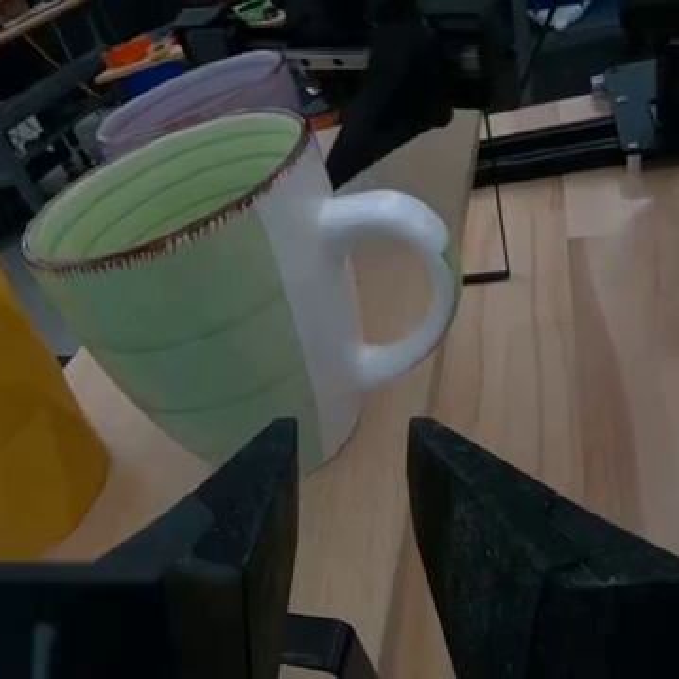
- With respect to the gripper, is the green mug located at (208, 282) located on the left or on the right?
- Confirmed: left.
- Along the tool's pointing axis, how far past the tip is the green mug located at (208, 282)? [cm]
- 4.6 cm along the approach axis.
